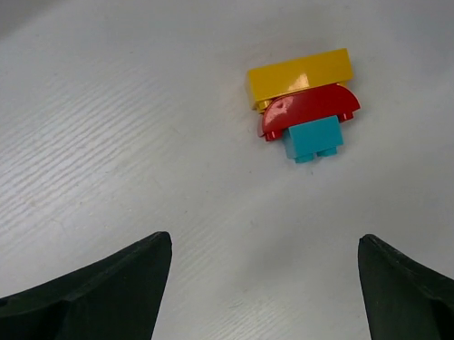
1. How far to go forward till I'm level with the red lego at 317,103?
The red lego at 317,103: 10.0 centimeters.
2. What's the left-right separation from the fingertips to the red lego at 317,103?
My estimate is 3.1 centimeters to the right.
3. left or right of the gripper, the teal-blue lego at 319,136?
It's right for the teal-blue lego at 319,136.
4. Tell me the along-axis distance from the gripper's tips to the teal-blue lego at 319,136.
8.6 centimeters.
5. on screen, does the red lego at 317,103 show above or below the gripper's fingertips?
In the image, the red lego at 317,103 is above the gripper's fingertips.
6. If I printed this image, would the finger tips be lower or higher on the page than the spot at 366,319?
The finger tips are higher in the image.
